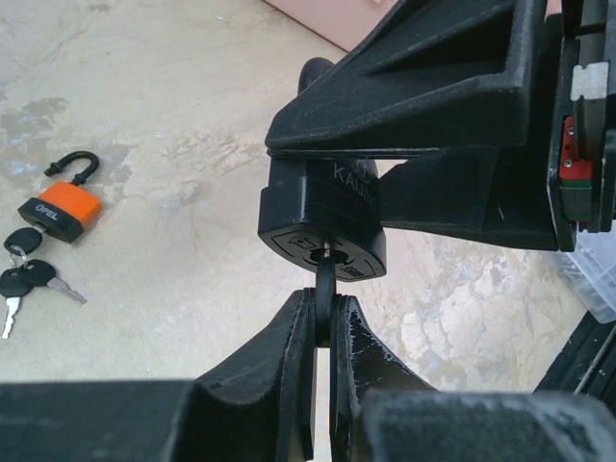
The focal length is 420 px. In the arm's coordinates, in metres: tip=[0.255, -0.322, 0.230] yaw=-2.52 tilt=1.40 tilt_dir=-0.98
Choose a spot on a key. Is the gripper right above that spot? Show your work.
Key: pixel (38, 271)
Spot straight below the gripper: (327, 301)
Gap right in the picture ≈ -0.202 m
Gap up in the picture ≈ 0.087 m
Picture right, in the arm's axes = (cos(yaw), sin(yaw)) = (cos(-2.52), sin(-2.52)) = (-0.813, -0.582)
Picture up, in the arm's axes = (-sin(yaw), cos(yaw)) = (0.582, -0.813)
Move = gap right · picture right + gap up · picture up = -0.202 · (-0.813, -0.582) + 0.087 · (0.582, -0.813) = (0.215, 0.047) m
New position = tip + move = (0.255, -0.322) + (0.215, 0.047) = (0.470, -0.275) m
Length of the move = √(0.215² + 0.047²) = 0.220 m
Lined up (within 0.02 m)? 0.220 ≥ 0.02, so no
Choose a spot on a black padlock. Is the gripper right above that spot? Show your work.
Black padlock: pixel (318, 197)
Spot straight below the gripper: (327, 301)
Gap right in the picture ≈ -0.008 m
Gap up in the picture ≈ 0.021 m
Picture right, in the arm's axes = (cos(yaw), sin(yaw)) = (cos(-2.52), sin(-2.52)) = (-0.813, -0.582)
Picture up, in the arm's axes = (-sin(yaw), cos(yaw)) = (0.582, -0.813)
Move = gap right · picture right + gap up · picture up = -0.008 · (-0.813, -0.582) + 0.021 · (0.582, -0.813) = (0.019, -0.012) m
New position = tip + move = (0.255, -0.322) + (0.019, -0.012) = (0.274, -0.334) m
Length of the move = √(0.019² + (-0.012)²) = 0.022 m
Lined up (within 0.02 m)? 0.022 ≥ 0.02, so no
